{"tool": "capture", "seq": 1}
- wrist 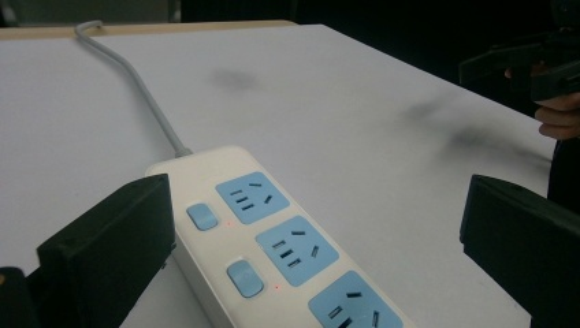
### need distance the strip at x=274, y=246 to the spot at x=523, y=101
0.654 metres

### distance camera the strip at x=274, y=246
0.153 metres

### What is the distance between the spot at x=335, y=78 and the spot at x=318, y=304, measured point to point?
0.354 metres

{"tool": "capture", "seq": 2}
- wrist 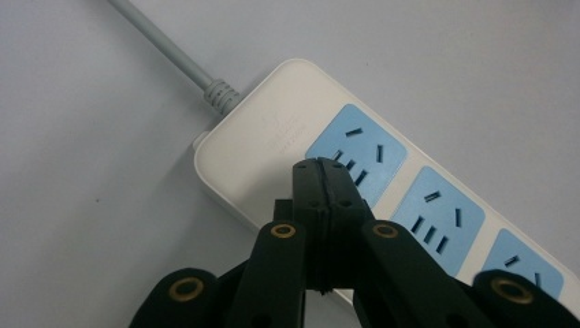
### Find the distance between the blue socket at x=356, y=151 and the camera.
0.122 metres

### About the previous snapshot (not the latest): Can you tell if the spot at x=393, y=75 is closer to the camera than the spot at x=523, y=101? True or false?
True

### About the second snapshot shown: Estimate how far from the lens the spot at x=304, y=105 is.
0.123 metres

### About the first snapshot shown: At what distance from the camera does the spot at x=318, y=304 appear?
0.134 metres

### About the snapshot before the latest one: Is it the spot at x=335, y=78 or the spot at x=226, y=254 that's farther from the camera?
The spot at x=335, y=78

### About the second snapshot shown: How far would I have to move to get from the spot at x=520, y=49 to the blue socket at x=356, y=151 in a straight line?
0.164 metres

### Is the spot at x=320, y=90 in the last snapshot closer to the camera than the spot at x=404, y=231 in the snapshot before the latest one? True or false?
True

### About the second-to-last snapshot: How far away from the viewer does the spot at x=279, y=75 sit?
0.394 metres

